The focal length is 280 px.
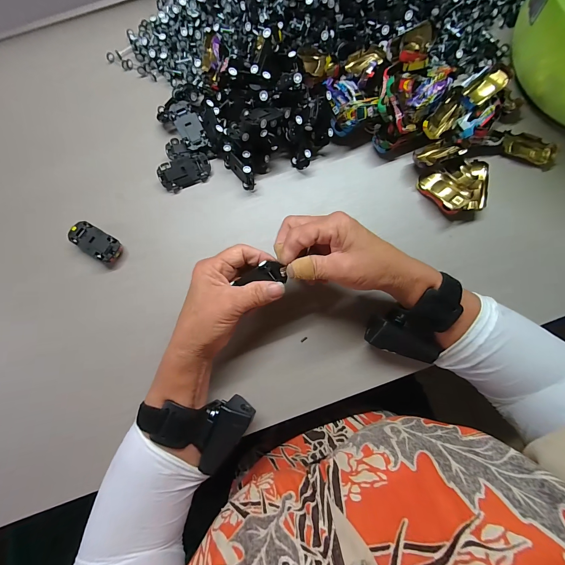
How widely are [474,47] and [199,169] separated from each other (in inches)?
16.45

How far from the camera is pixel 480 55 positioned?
37.1cm

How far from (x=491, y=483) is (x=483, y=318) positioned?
129 mm

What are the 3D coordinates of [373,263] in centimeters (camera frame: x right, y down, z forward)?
(7.8, -1.6, 23.6)

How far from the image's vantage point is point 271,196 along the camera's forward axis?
1.155ft

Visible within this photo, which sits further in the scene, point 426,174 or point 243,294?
point 426,174

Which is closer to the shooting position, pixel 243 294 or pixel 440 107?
pixel 243 294

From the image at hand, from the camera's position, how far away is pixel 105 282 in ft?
1.119

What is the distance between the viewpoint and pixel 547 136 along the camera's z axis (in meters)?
0.368

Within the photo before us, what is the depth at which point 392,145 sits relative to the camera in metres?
0.340

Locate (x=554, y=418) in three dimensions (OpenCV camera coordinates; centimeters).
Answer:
(22.4, 11.1, 23.3)

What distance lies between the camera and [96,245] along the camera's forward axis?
326 mm

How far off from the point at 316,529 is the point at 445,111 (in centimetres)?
45.4

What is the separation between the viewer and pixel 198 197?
1.159ft

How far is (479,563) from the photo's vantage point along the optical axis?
15.5cm

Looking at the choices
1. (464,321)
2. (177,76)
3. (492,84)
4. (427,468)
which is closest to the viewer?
(427,468)

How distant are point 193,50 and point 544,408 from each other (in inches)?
22.51

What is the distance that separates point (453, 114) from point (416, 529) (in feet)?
1.386

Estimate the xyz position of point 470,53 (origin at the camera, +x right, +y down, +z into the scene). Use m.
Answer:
(0.257, -0.313, 0.365)

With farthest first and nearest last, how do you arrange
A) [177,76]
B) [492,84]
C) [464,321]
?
[177,76], [492,84], [464,321]

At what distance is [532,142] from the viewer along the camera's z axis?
353mm

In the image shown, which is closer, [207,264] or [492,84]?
[207,264]

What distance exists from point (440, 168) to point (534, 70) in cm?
17.5
